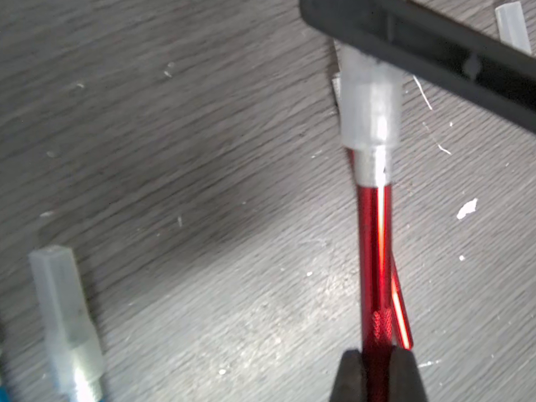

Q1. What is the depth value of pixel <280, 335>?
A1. Approx. 0.155 meters.

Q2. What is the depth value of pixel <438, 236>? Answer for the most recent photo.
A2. Approx. 0.160 meters.

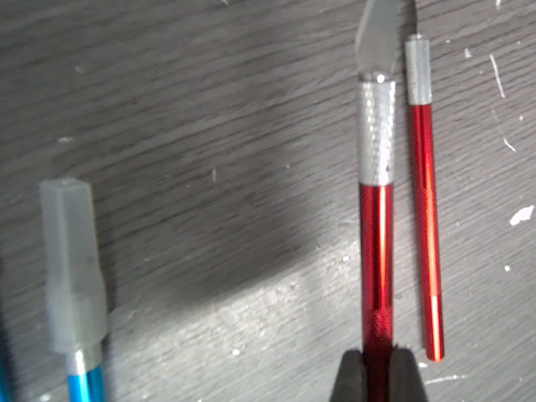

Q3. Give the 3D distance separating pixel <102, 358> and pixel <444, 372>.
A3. Approx. 0.123 meters.

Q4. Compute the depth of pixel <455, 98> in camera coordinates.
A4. Approx. 0.121 meters.

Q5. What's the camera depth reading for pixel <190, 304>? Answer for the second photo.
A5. Approx. 0.128 meters.

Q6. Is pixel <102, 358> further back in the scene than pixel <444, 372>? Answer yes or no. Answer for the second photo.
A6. No.

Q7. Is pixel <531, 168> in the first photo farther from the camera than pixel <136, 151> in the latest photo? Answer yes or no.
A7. Yes.

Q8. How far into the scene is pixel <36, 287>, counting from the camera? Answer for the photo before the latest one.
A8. Approx. 0.136 meters.

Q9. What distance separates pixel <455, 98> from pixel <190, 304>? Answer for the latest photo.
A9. Approx. 0.109 meters.

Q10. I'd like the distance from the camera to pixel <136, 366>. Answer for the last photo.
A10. Approx. 0.131 meters.

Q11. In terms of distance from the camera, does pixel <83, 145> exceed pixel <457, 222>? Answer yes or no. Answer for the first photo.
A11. No.

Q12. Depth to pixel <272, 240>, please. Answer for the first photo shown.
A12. Approx. 0.148 meters.

